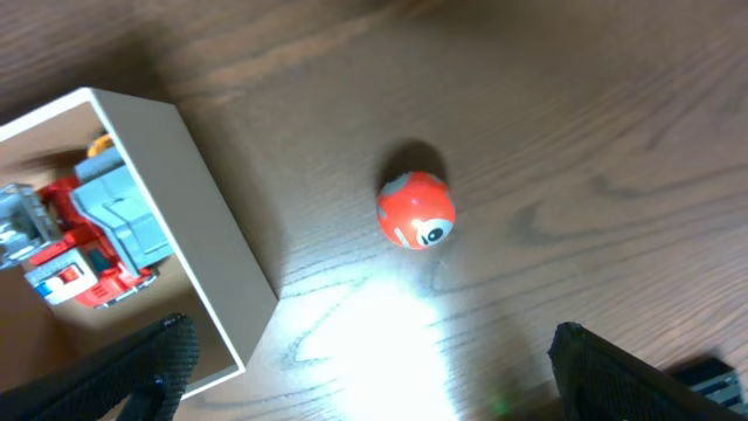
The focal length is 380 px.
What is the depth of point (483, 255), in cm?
33.0
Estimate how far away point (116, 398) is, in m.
0.068
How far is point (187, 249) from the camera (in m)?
0.227
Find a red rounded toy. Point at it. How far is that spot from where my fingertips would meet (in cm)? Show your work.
Where the fingertips would meet: at (369, 348), depth ≈ 9.5 cm
Red rounded toy: at (416, 212), depth ≈ 26.7 cm
Ahead = object depth - fingertip depth = 26.7 - 9.5 = 17.2 cm
Right of the fingertips ≈ 3.3 cm
Down from the fingertips ≈ -3.2 cm
Straight-line distance = √(ahead² + right² + down²) = √(17.2² + 3.3² + (-3.2)²) = 17.8 cm
